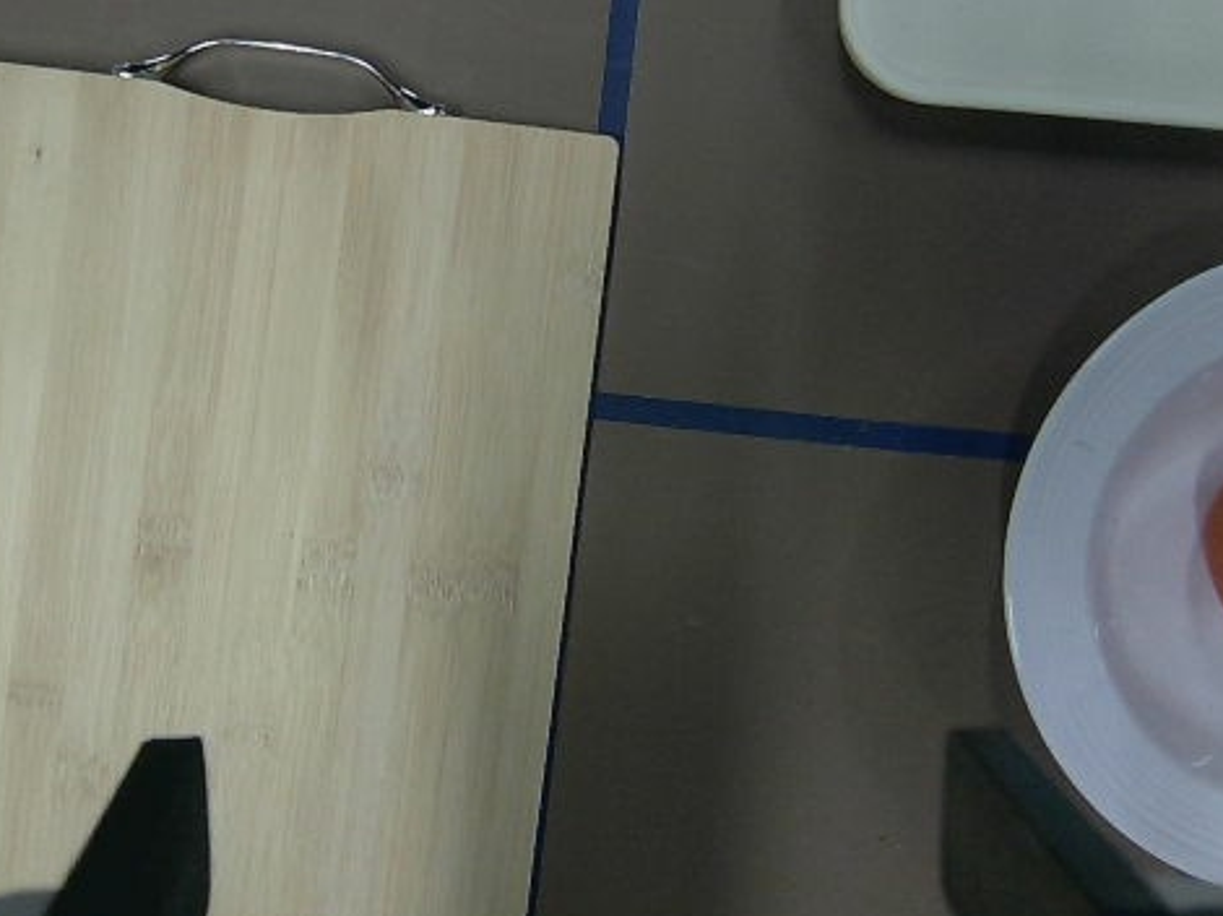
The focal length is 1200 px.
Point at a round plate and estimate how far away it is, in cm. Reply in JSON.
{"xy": [1159, 709], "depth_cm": 41.3}
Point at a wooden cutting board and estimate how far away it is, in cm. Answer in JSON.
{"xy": [240, 370], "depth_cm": 41.6}
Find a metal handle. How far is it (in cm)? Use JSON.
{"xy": [165, 63], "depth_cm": 41.8}
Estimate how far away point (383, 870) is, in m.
0.423
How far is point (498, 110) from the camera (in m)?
0.421
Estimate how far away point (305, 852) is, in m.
0.422
